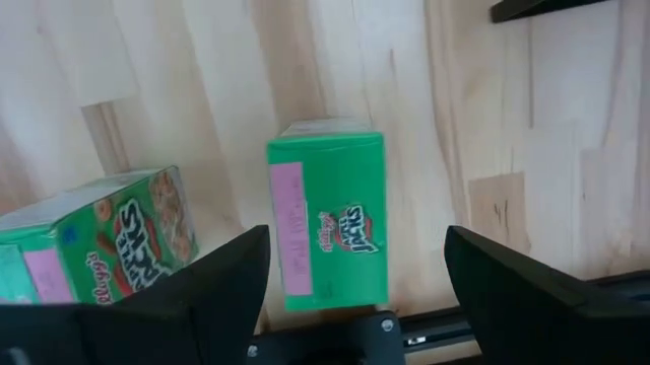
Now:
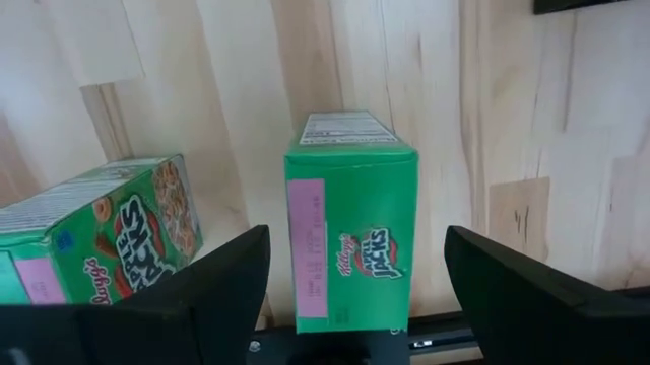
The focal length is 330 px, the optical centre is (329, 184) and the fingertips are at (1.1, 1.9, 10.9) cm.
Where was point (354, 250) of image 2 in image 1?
[333, 227]
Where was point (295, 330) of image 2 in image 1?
[289, 334]
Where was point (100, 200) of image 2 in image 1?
[101, 201]
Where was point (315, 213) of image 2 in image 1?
[295, 194]
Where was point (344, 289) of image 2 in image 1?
[327, 265]
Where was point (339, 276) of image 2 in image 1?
[321, 252]
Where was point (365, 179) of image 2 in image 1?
[338, 161]
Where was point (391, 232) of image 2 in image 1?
[365, 209]
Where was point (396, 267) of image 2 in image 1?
[372, 241]
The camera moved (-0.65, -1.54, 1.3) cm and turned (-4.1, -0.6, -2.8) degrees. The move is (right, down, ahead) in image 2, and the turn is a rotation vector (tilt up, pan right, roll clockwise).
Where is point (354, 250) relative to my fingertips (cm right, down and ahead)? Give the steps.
Match in image 1: (333, 227)
Lens distortion: small
With the camera's turn undone = (333, 227) rotated by (4.1, 0.6, 2.8) degrees = (335, 203)
Parallax in y = 203 − 250 = -47 px
Pixels from centre = 203 − 184 = 19 px
Depth = (focal length × move down − pixels from centre × move ahead) / parallax = (330 × (-1.54) − 19 × 1.3) / (-47) = (-508.2 − 24.7) / (-47) = -532.9 / (-47) = 11.3 cm
Right of the camera = (x − centre x) × depth / focal length = (354 − 329) × 11.3 / 330 = 0.9 cm
Down from the camera = (y − centre y) × depth / focal length = (250 − 184) × 11.3 / 330 = 2.3 cm
From the fingertips = (right, down, depth) − fingertips = (0.9, 2.3, 11.3) − (1.1, 1.9, 10.9) = (-0.2, 0.4, 0.4) cm
Between the fingers? yes
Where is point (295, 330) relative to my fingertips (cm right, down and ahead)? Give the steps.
Match in image 1: (289, 334)
Lens distortion: small
With the camera's turn undone = (289, 334) rotated by (4.1, 0.6, 2.8) degrees = (287, 304)
Parallax in y = 304 − 330 = -26 px
Pixels from centre = 304 − 184 = 120 px
Depth = (focal length × move down − pixels from centre × move ahead) / parallax = (330 × (-1.54) − 120 × 1.3) / (-26) = (-508.2 − 156) / (-26) = -664.2 / (-26) = 25.5 cm
Right of the camera = (x − centre x) × depth / focal length = (295 − 329) × 25.5 / 330 = -2.6 cm
Down from the camera = (y − centre y) × depth / focal length = (330 − 184) × 25.5 / 330 = 11.3 cm
From the fingertips = (right, down, depth) − fingertips = (-2.6, 11.3, 25.5) − (1.1, 1.9, 10.9) = (-3.7, 9.4, 14.6) cm
Between the fingers? no
